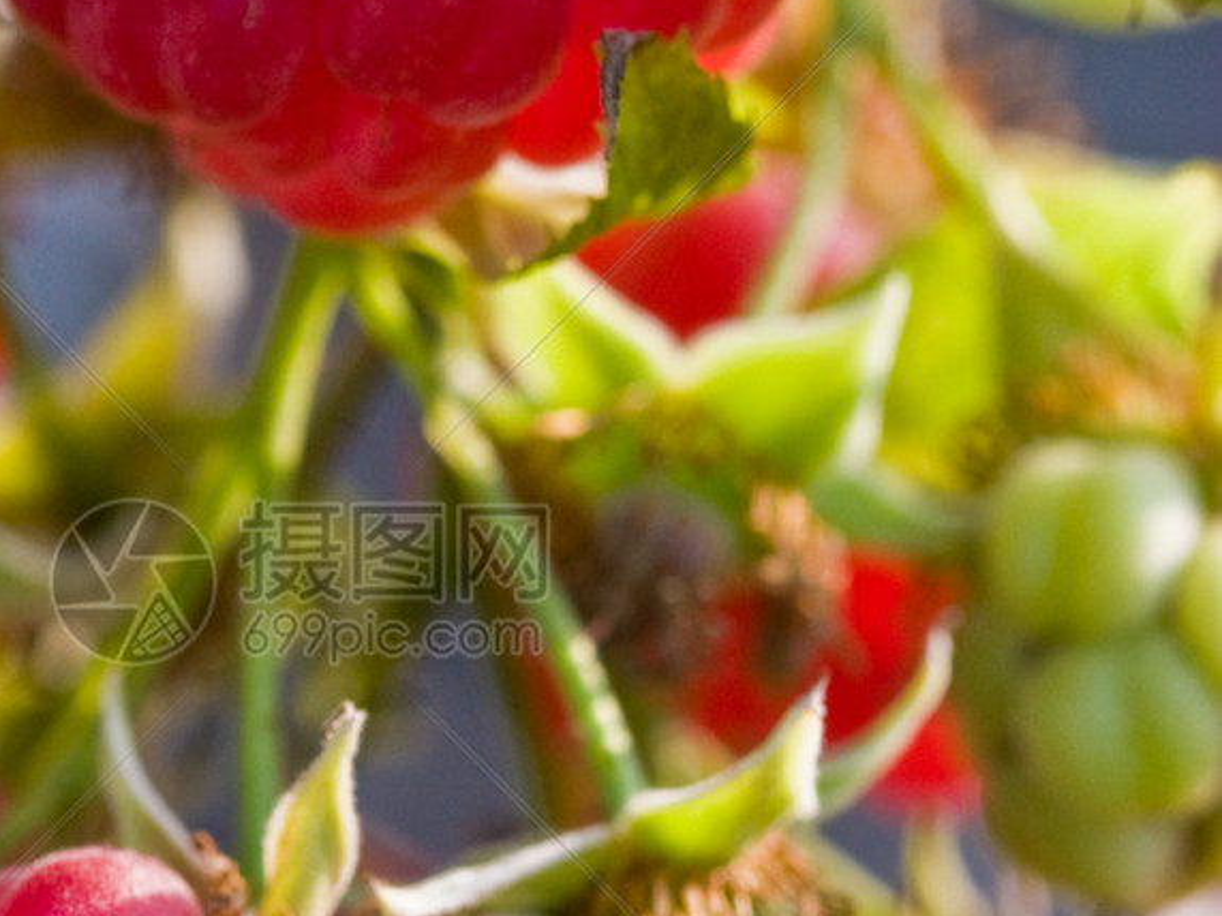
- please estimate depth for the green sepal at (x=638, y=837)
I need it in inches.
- 3.6 inches.
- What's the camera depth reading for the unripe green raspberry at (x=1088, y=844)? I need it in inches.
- 4.0 inches.
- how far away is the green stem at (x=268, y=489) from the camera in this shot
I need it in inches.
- 3.9 inches.
